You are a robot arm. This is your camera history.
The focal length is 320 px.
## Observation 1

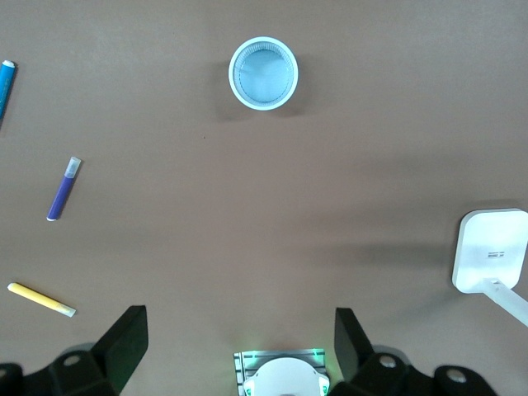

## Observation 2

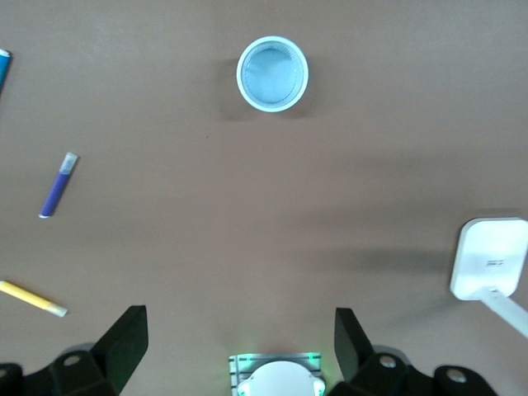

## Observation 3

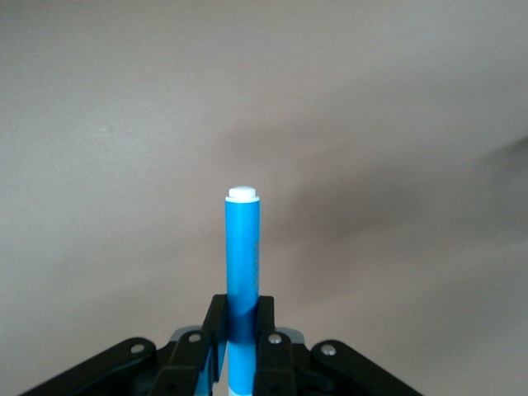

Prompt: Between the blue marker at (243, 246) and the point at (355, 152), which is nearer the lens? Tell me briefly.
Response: I'd say the blue marker at (243, 246).

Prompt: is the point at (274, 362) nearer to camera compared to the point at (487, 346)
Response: yep

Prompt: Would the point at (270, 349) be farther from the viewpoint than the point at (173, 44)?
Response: nope

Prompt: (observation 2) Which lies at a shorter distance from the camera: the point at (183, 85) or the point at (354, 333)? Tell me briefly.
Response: Going with the point at (354, 333).

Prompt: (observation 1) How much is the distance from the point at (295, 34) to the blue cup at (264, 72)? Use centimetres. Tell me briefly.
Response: Estimated: 7 centimeters.

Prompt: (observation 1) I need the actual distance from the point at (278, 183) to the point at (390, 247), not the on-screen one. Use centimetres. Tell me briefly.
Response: My estimate is 25 centimeters.

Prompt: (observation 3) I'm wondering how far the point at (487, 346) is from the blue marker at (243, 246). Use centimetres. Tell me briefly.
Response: That's roughly 32 centimeters.

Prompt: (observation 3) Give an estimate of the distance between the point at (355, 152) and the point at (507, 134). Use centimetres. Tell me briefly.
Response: Approximately 13 centimeters.

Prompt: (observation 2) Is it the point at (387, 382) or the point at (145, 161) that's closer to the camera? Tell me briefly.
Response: The point at (387, 382) sits closer.

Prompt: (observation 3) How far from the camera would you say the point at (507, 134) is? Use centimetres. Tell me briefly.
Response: Looks like 27 centimeters.

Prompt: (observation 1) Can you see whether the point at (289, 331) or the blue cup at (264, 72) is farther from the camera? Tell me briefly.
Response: The farther one is the point at (289, 331).

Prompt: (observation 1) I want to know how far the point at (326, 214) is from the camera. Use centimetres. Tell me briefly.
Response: Close to 58 centimeters.

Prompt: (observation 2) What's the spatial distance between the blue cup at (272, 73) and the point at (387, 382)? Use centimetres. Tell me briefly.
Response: About 46 centimeters.

